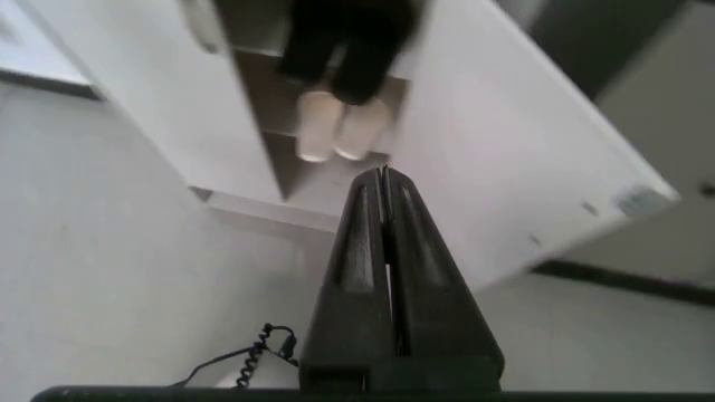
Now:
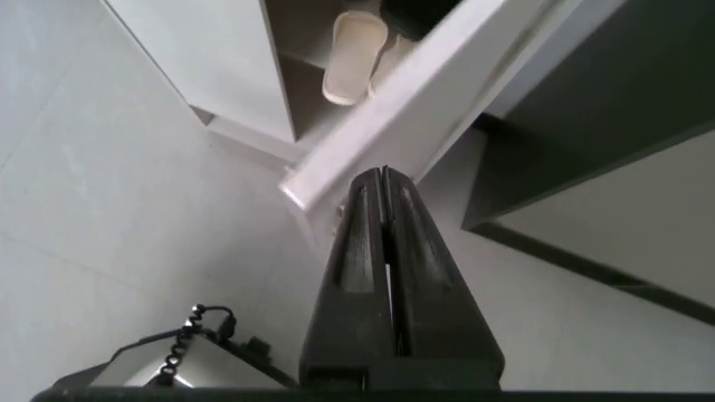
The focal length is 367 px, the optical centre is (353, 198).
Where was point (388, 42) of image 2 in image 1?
[343, 109]
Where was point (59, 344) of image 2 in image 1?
out of view
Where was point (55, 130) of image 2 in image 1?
[74, 232]
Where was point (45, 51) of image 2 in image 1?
[62, 168]
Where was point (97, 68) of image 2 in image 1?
[108, 174]
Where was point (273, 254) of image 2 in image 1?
[280, 307]
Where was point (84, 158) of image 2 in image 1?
[101, 251]
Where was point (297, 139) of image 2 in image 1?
[285, 198]
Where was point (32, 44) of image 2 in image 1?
[52, 164]
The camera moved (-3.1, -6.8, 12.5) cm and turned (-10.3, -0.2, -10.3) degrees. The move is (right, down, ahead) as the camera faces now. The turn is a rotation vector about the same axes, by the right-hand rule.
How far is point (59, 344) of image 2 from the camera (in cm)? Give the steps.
Same point in image 1: out of view, so can't triangulate
Depth by eye: about 94.6 cm
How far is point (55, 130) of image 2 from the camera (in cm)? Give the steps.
Same point in image 1: (74, 232)
Lens distortion: small
Corrected for the turn = (74, 232) rotated by (10.3, 0.2, 10.3) degrees = (77, 115)
Disparity in x = 77 - 55 = 22 px
Pixels from centre = 77 - 353 = -276 px
Depth = (focal length * move right - pixels from centre * move ahead) / disparity = (367 * (-3.1) - (-276) * 12.5) / 22 = (-1137.7 - (-3450)) / 22 = 2312.3 / 22 = 105.1 cm
